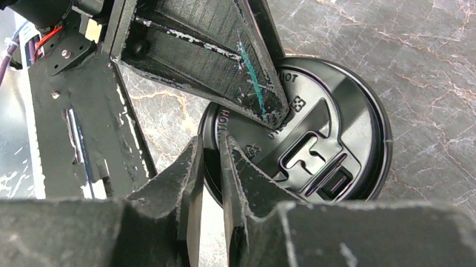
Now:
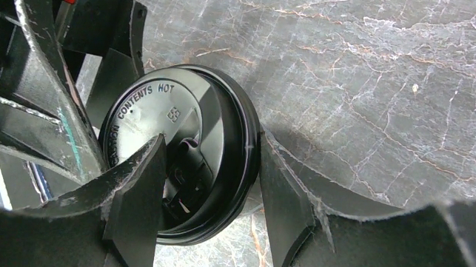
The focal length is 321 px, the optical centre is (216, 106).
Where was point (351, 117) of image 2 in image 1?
[443, 160]
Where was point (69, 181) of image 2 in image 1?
[108, 143]
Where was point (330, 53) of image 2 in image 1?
[432, 90]
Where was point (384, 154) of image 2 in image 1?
[475, 206]
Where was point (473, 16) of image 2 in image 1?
out of view
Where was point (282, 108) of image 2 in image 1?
hidden
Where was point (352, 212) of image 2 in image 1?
on the gripper
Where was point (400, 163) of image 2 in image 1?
out of view
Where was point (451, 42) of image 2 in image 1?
out of view
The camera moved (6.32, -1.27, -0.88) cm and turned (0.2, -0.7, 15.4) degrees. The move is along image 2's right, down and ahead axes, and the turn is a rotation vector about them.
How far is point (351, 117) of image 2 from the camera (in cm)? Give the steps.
Match in image 1: (443, 160)
Lens distortion: small
With the camera's turn undone = (443, 160) rotated by (-0.2, 0.7, -15.4) degrees = (455, 98)
Shift in x = 455 - 351 = 104 px
Pixels from centre = 455 - 216 = 239 px
Depth = (focal length × move right - pixels from centre × move ahead) / shift = (321 × 6.32 - 239 × (-0.88)) / 104 = (2028.72 - (-210.32)) / 104 = 2239.04 / 104 = 21.5 cm
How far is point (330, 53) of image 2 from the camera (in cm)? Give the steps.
Match in image 1: (432, 90)
Lens distortion: small
With the camera's turn undone = (432, 90) rotated by (-0.2, 0.7, -15.4) degrees = (426, 33)
Shift in x = 426 - 330 = 96 px
Pixels from centre = 426 - 216 = 210 px
Depth = (focal length × move right - pixels from centre × move ahead) / shift = (321 × 6.32 - 210 × (-0.88)) / 96 = (2028.72 - (-184.8)) / 96 = 2213.52 / 96 = 23.1 cm
